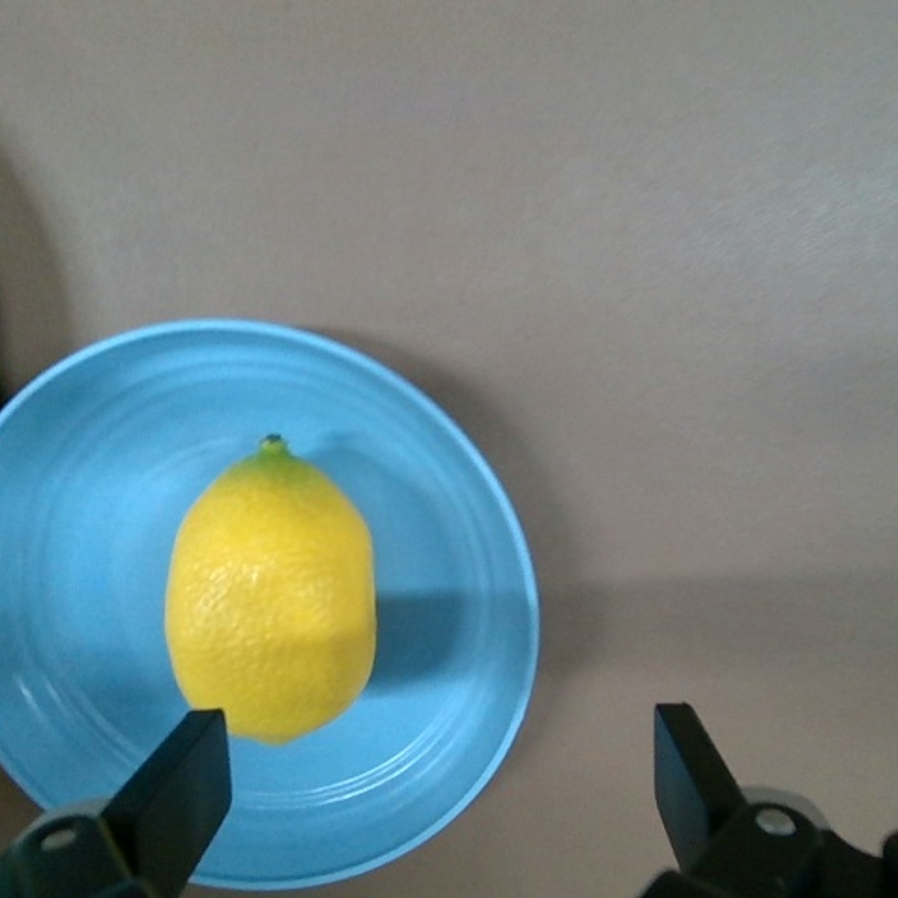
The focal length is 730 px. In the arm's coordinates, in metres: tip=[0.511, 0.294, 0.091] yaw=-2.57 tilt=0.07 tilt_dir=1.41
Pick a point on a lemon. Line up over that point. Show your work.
Lemon: pixel (272, 588)
Spot straight below the gripper: (468, 588)
Gap right in the picture ≈ -0.051 m
Gap up in the picture ≈ 0.017 m
Picture right, in the arm's axes = (cos(yaw), sin(yaw)) = (cos(-2.57), sin(-2.57)) = (-0.841, -0.541)
Picture up, in the arm's axes = (-sin(yaw), cos(yaw)) = (0.541, -0.841)
Move = gap right × picture right + gap up × picture up = -0.051 × (-0.841, -0.541) + 0.017 × (0.541, -0.841) = (0.052, 0.013) m
Goal = tip + move = (0.511, 0.294) + (0.052, 0.013) = (0.563, 0.307) m
Distance to move = √(0.052² + 0.013²) = 0.054 m
Lined up to begin with (within 0.02 m)? 0.054 ≥ 0.02, so no
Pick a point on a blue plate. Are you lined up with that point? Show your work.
Blue plate: pixel (448, 545)
Spot straight below the gripper: (468, 588)
Gap right in the picture ≈ -0.007 m
Gap up in the picture ≈ 0.015 m
Picture right, in the arm's axes = (cos(yaw), sin(yaw)) = (cos(-2.57), sin(-2.57)) = (-0.841, -0.541)
Picture up, in the arm's axes = (-sin(yaw), cos(yaw)) = (0.541, -0.841)
Move = gap right × picture right + gap up × picture up = -0.007 × (-0.841, -0.541) + 0.015 × (0.541, -0.841) = (0.014, -0.009) m
Goal = tip + move = (0.511, 0.294) + (0.014, -0.009) = (0.525, 0.285) m
Distance to move = √(0.014² + (-0.009)²) = 0.017 m
Lined up (within 0.02 m)? 0.017 < 0.02, so yes
